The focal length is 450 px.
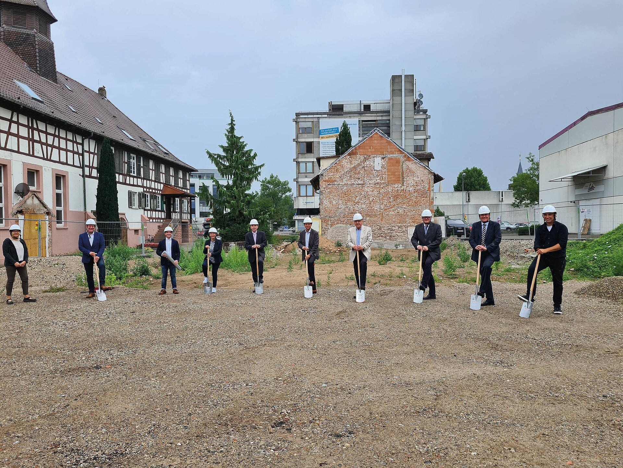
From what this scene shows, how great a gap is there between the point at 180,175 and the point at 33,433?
36900 mm

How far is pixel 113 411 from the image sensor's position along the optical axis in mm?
4023

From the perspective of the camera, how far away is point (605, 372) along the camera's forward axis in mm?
4840

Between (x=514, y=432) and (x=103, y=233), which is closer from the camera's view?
(x=514, y=432)

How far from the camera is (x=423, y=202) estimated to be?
86.5ft

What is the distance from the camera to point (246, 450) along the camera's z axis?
3305mm

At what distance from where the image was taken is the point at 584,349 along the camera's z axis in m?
5.79

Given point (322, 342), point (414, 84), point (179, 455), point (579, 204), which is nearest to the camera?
point (179, 455)

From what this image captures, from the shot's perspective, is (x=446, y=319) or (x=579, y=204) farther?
(x=579, y=204)

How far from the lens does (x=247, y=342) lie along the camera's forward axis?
6352 mm

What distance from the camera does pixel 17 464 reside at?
10.3 ft

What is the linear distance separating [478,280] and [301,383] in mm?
5469

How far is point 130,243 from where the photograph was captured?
2228 cm

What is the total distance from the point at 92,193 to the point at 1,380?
75.7 ft

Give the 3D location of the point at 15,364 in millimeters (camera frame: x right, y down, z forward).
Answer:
(-3685, 1615, 5539)

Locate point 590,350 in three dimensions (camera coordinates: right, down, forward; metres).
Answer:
(3.60, 1.50, 5.76)

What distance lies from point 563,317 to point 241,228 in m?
21.5

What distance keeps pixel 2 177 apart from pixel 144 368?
18.1 metres

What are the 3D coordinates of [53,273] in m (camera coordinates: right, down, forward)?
(-8.12, 1.25, 13.99)

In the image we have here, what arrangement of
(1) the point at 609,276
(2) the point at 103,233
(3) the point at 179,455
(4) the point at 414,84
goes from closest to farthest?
(3) the point at 179,455 < (1) the point at 609,276 < (2) the point at 103,233 < (4) the point at 414,84

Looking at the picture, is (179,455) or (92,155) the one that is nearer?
(179,455)

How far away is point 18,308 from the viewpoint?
9422 millimetres

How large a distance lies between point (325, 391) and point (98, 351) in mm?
3472
